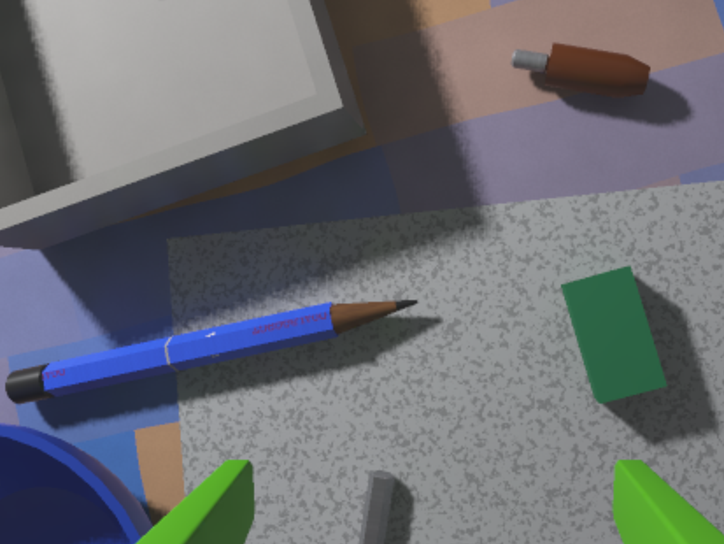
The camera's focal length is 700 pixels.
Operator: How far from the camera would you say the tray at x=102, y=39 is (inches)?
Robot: The tray at x=102, y=39 appears at a camera distance of 9.3 in.
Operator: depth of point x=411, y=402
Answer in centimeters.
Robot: Point x=411, y=402 appears at a camera distance of 21.4 cm.
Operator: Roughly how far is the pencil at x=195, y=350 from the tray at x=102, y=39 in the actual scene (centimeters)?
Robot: Going straight from the pencil at x=195, y=350 to the tray at x=102, y=39 covers 10.7 cm.
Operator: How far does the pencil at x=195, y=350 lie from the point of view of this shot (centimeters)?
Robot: The pencil at x=195, y=350 lies at roughly 21.8 cm from the camera.
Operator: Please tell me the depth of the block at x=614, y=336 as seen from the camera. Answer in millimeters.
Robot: From where the picture was taken, the block at x=614, y=336 is about 190 mm away.
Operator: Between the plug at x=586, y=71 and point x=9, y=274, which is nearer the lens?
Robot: Measured from the camera, the closer of point x=9, y=274 and the plug at x=586, y=71 is the plug at x=586, y=71.
